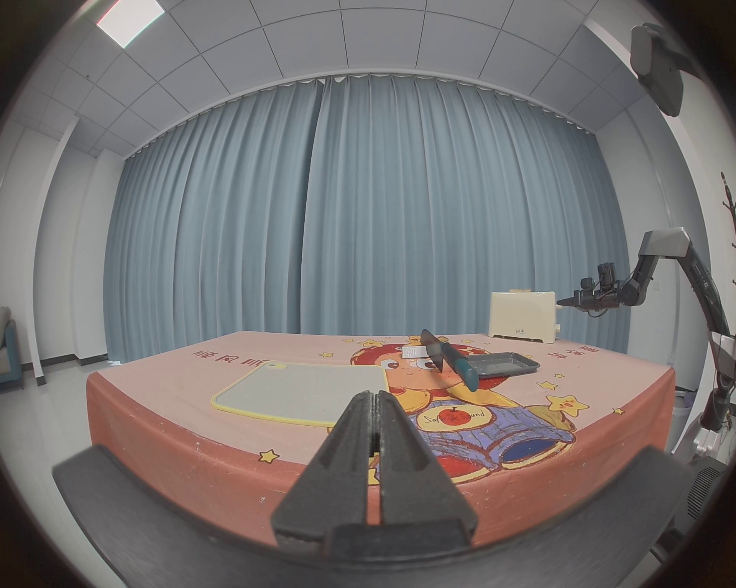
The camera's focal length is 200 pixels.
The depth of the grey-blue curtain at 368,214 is 1188 mm.
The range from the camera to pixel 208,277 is 1241 mm.
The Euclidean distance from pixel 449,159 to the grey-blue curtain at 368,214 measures 744 mm.
